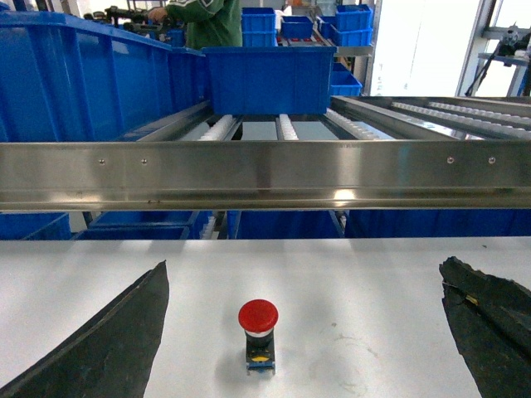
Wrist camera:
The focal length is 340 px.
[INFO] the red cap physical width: 3.6 centimetres
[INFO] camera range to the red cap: 31.7 centimetres
